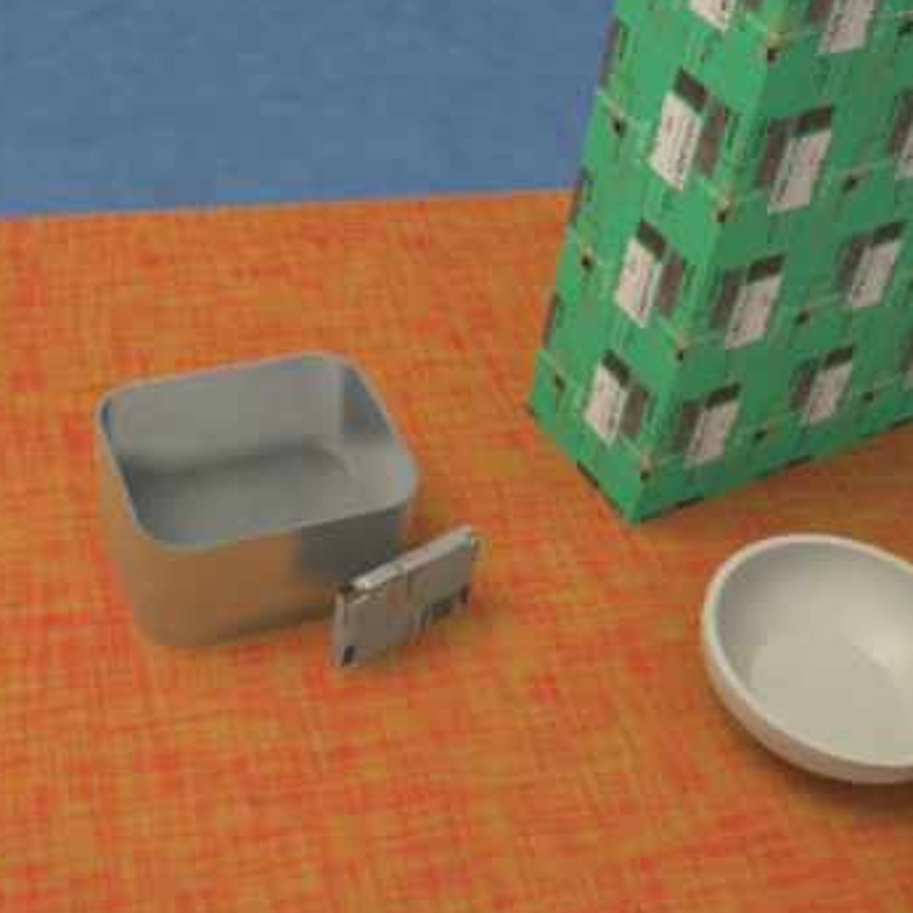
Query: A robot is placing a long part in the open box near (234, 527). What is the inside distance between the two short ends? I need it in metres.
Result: 0.096 m
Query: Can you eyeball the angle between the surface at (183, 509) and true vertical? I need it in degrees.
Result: 90°
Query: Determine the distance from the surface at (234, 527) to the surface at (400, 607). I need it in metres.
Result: 0.079 m
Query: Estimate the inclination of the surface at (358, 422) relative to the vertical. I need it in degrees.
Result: 0°
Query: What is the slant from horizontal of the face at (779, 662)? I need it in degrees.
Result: 0°
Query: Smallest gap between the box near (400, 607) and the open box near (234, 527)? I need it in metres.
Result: 0.011 m
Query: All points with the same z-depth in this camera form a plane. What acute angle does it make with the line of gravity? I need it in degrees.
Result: 43°
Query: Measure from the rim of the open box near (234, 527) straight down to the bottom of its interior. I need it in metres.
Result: 0.048 m
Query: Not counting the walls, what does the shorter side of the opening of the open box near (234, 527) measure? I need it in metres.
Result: 0.080 m
